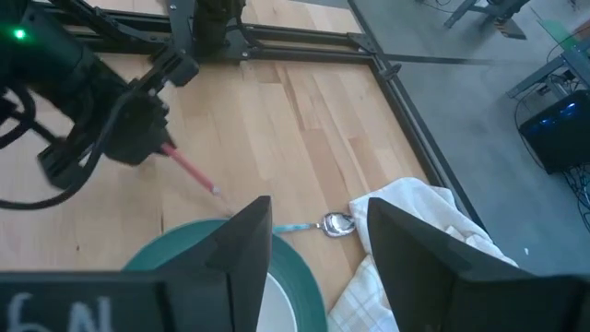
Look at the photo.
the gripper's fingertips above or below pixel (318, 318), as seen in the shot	above
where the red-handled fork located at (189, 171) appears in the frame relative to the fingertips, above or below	above
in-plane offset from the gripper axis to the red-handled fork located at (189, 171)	14 centimetres left; 8 centimetres down
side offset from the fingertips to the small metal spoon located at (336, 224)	5 centimetres right
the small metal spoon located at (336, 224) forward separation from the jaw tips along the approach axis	29 centimetres
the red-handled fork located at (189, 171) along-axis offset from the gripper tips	26 centimetres
